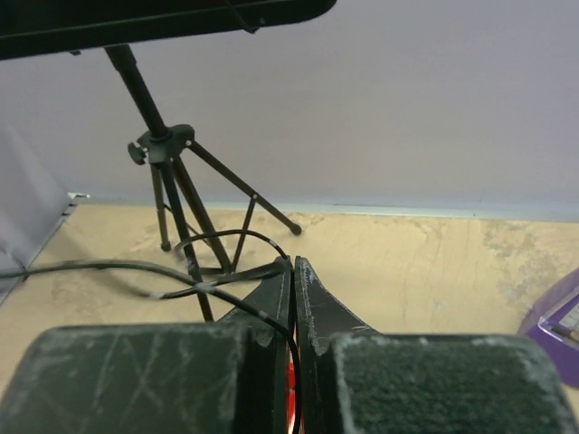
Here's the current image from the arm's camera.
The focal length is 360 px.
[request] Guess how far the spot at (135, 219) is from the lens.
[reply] 75.5 cm
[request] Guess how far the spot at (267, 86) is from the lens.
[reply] 56.0 cm
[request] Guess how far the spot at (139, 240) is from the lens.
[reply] 71.2 cm
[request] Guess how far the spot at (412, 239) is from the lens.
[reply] 63.0 cm
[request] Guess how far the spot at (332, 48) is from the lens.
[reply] 49.9 cm
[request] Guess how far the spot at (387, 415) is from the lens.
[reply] 2.9 cm
